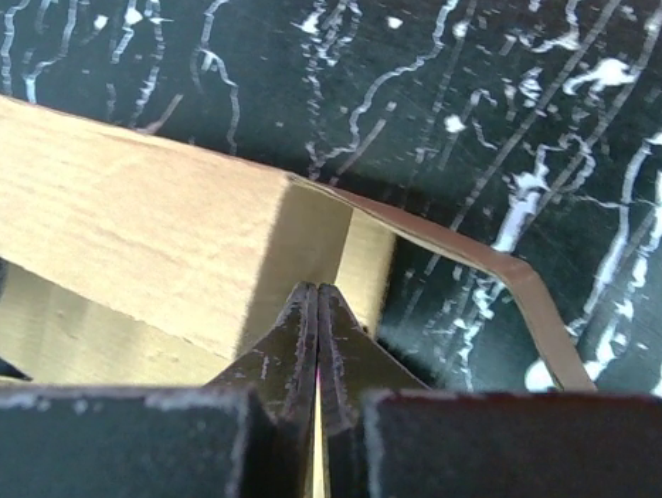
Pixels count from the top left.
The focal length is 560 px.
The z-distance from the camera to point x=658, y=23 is 185 mm.
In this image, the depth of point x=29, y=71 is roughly 295 mm.
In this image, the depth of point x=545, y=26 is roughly 199 mm.
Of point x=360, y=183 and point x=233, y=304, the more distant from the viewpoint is point x=360, y=183.
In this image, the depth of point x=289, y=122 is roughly 238 mm.
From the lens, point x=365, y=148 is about 226 mm away.
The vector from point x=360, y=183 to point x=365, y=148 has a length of 15 mm.
